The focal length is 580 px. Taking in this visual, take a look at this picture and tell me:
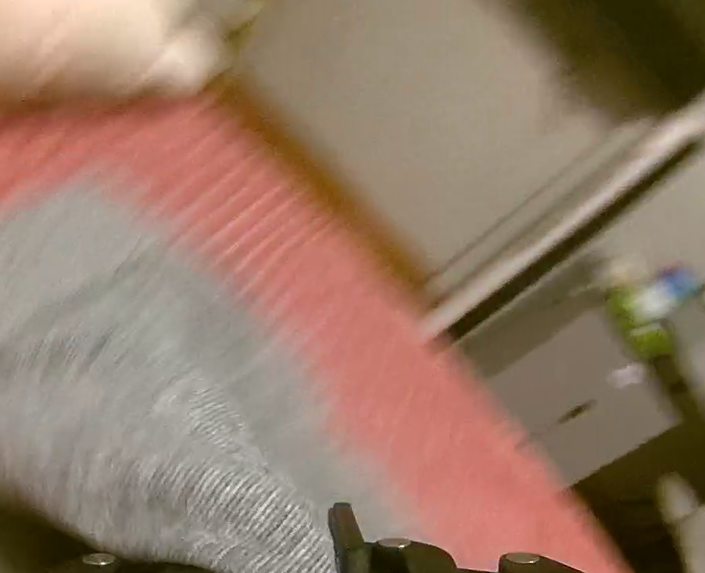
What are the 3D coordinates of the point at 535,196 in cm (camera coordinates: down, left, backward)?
(-28.7, -55.7, -172.0)

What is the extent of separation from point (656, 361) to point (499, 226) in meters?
0.642

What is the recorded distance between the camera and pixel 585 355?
4.391 feet

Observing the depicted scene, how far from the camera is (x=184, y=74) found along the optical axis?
343 mm

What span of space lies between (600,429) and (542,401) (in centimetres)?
17.9

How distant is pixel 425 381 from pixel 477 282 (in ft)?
3.968

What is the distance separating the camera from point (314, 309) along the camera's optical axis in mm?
390

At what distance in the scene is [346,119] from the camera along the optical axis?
5.917ft

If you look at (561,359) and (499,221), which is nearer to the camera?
(561,359)

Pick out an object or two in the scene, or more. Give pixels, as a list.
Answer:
- grey pants [84, 375]

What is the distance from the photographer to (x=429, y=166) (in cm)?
178.2

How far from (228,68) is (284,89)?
214 mm

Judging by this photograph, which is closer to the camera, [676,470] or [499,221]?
[676,470]

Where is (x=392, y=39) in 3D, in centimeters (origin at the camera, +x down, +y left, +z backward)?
(-76.7, -13.2, -168.8)

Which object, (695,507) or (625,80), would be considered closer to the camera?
(695,507)

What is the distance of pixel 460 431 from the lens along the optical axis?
0.436 metres

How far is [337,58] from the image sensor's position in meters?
1.746

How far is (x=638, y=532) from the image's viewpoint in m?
1.497
